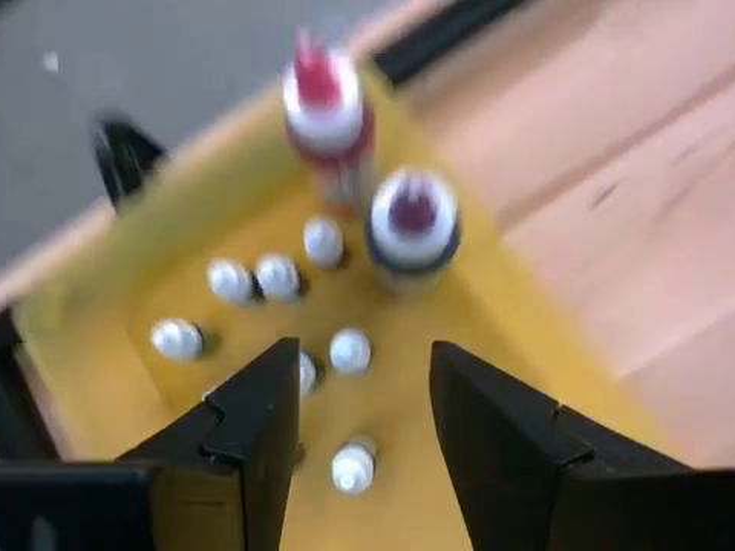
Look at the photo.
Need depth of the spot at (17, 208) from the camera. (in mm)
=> About 1266mm
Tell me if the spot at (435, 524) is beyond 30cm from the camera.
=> No
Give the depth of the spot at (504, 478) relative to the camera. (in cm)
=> About 7.6cm
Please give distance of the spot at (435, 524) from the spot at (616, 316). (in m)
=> About 0.131m
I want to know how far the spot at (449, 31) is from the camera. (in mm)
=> About 267mm
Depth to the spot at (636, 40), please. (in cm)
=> About 26.6cm
